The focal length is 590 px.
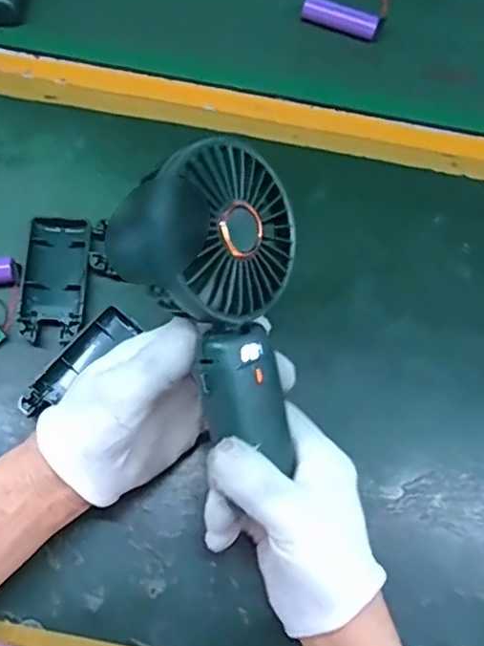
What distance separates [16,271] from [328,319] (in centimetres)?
22.6

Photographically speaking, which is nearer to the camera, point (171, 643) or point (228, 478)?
point (228, 478)

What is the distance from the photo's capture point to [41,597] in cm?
35.5

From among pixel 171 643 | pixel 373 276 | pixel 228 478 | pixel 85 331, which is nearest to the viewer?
pixel 228 478

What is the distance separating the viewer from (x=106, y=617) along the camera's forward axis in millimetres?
354

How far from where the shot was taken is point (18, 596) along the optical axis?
14.02 inches

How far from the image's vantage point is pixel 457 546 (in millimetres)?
386

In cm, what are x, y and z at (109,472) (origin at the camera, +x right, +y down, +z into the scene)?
(-7.5, 8.4, 32.4)

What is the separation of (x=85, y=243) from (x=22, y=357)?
0.306 feet

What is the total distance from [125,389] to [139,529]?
0.400ft

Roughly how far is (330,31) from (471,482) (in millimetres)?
391

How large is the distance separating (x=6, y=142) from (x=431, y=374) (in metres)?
0.365

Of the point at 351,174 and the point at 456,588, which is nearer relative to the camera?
the point at 456,588

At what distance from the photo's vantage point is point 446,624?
0.370 meters

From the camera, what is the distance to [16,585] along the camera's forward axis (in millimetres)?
360

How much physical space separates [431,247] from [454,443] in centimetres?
14.8

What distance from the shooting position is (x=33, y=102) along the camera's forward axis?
46.8 centimetres

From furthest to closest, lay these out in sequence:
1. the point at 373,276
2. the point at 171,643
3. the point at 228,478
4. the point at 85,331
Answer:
the point at 373,276 → the point at 85,331 → the point at 171,643 → the point at 228,478

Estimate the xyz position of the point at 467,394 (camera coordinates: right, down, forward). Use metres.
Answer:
(0.156, 0.050, 0.419)

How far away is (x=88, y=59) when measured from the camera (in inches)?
19.67

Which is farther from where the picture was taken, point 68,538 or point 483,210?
point 483,210

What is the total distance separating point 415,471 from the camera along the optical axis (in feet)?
1.312

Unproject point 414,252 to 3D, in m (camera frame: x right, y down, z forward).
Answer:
(0.130, -0.053, 0.454)
